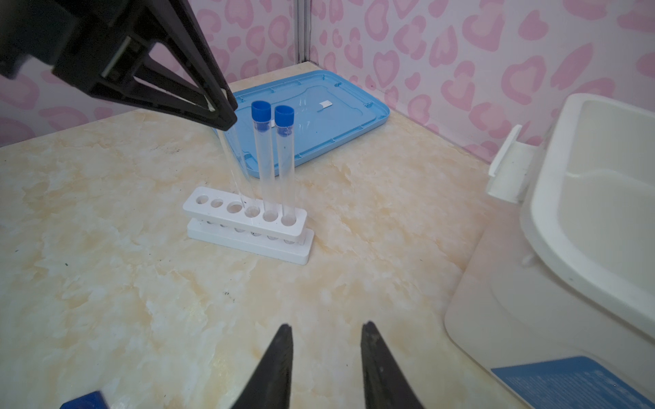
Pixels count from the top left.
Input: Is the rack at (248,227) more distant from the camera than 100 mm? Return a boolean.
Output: true
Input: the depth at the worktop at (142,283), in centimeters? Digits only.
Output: 25.6
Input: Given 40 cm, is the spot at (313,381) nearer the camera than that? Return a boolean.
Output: true
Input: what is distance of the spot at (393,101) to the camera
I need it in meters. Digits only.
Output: 0.560
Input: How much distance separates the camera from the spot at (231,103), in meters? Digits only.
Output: 0.178
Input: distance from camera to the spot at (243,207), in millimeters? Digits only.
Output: 266
